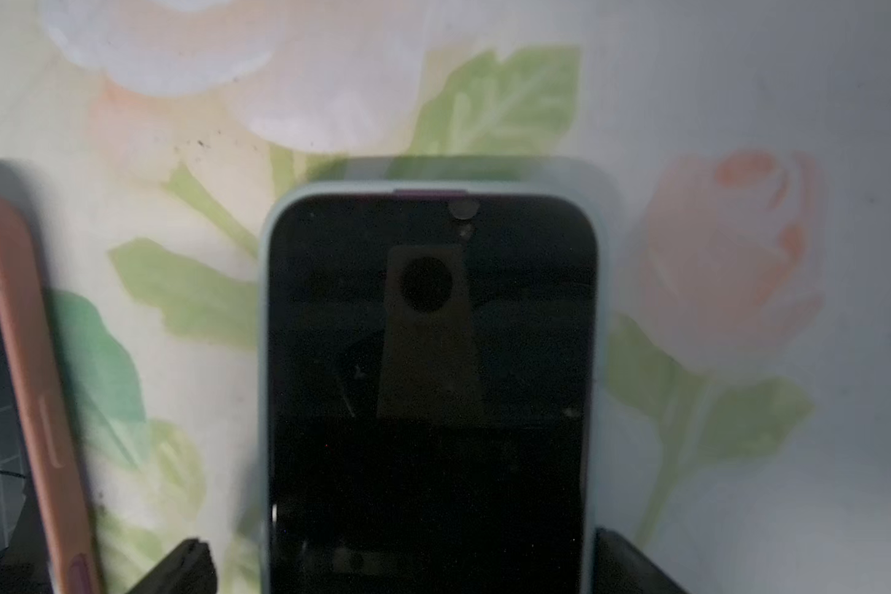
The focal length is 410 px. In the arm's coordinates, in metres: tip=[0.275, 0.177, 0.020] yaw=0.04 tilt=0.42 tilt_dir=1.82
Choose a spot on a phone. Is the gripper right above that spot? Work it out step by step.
Phone: at (430, 303)
Where the gripper would land: (391, 547)
Gap right in the image: about 0.008 m
Gap up in the image: about 0.054 m
Image right, in the arm's axes = (cos(yaw), sin(yaw)) = (cos(0.04), sin(0.04)) = (0.999, 0.040)
Image up, in the arm's axes = (-sin(yaw), cos(yaw)) = (-0.040, 0.999)
Move = gap right * image right + gap up * image up = 0.008 * (0.999, 0.040) + 0.054 * (-0.040, 0.999) = (0.006, 0.054) m
Target = tip + move = (0.275, 0.177) + (0.006, 0.054) = (0.281, 0.231) m
Length of the move = sqrt(0.006^2 + 0.054^2) = 0.054 m
Lined up (within 0.02 m)? 0.054 >= 0.02, so no
